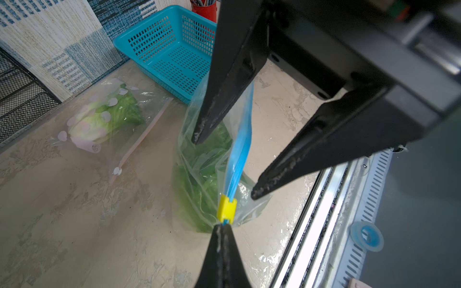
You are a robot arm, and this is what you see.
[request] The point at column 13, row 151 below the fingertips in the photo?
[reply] no
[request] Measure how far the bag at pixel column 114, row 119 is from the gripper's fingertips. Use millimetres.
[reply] 407 mm
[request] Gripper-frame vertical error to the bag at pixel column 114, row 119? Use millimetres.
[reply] down 48 mm
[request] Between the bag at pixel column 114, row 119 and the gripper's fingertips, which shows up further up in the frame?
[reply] the bag at pixel column 114, row 119
